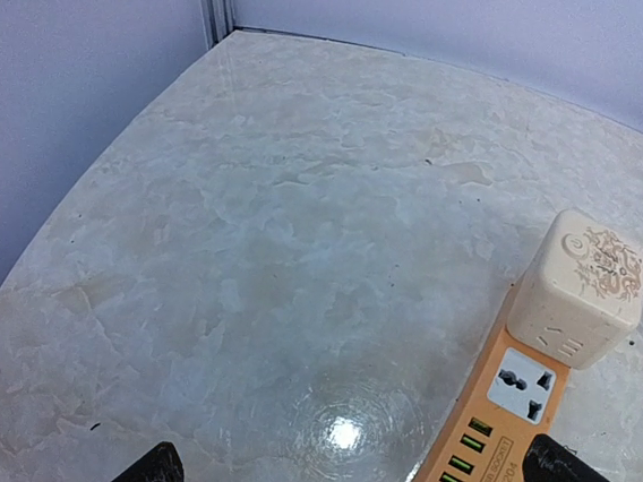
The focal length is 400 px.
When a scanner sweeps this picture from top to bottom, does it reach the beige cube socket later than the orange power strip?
no
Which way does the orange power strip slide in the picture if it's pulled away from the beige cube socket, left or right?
left
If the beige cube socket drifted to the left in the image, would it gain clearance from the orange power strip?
no
